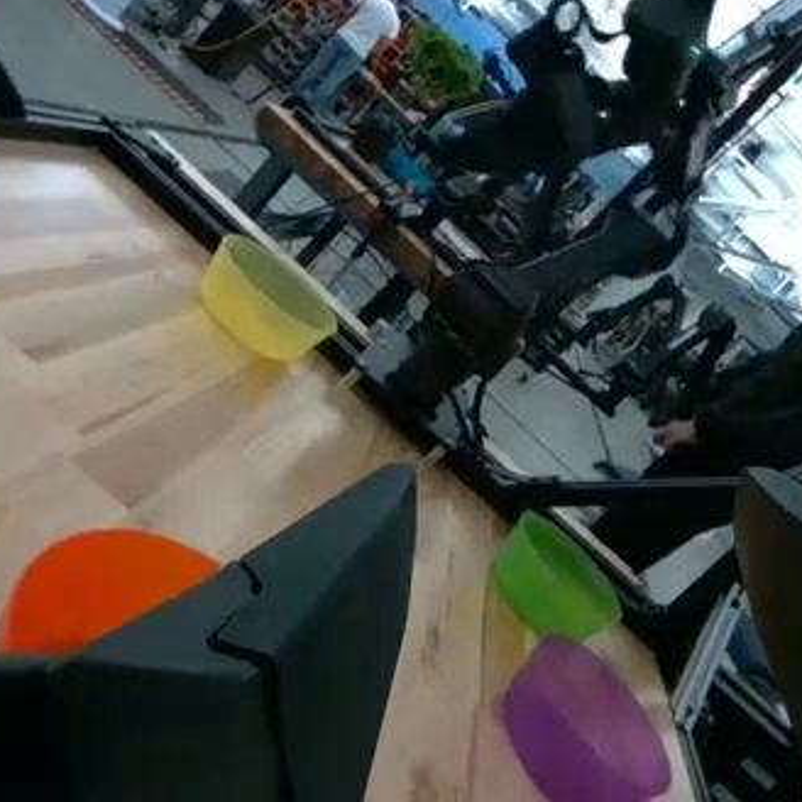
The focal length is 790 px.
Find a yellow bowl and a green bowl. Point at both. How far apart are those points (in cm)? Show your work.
Yellow bowl: pixel (265, 304), depth ~ 62.0 cm
Green bowl: pixel (558, 592), depth ~ 63.2 cm
Difference across the image ~ 32.5 cm
Depth difference = 63.2 - 62.0 = 1.2 cm
Distance = sqrt(difference across the image**2 + depth difference**2) = sqrt(32.5**2 + 1.2**2) = 32.5 cm
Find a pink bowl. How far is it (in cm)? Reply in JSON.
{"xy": [580, 729], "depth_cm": 46.4}
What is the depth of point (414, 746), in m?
0.406
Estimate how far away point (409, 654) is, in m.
0.469
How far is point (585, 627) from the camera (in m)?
0.649
